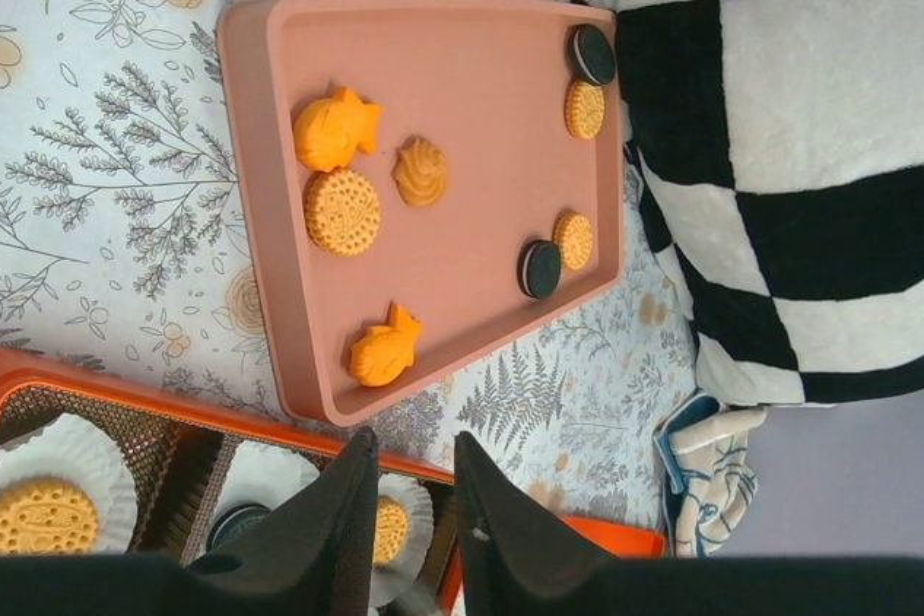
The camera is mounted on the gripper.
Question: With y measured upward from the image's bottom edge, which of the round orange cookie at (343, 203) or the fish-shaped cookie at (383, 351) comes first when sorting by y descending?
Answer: the round orange cookie

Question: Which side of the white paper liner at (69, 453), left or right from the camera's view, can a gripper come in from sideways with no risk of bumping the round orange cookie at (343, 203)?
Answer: left

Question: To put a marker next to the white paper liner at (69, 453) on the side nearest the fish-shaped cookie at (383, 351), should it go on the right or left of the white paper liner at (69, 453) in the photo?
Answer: right

